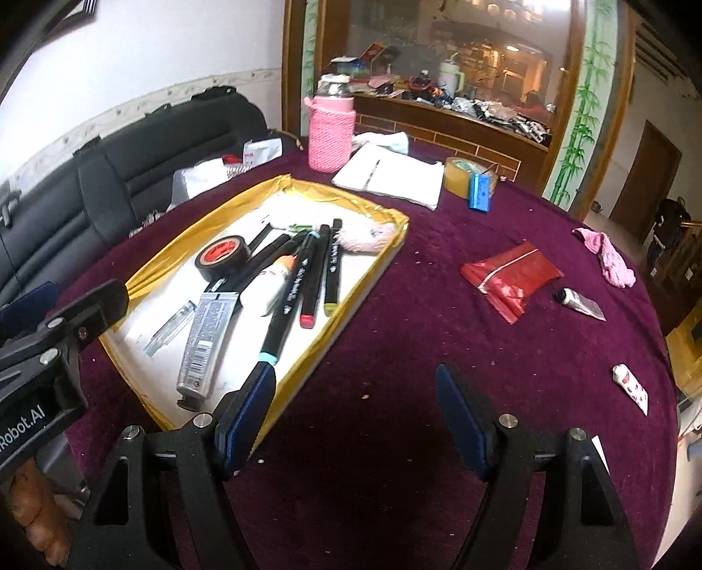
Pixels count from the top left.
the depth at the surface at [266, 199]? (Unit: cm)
The camera is 32.0 centimeters from the surface at [266, 199].
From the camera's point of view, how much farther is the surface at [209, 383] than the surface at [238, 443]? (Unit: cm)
The surface at [209, 383] is farther by 9.8 centimeters.
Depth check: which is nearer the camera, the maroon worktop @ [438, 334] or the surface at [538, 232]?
The maroon worktop @ [438, 334].
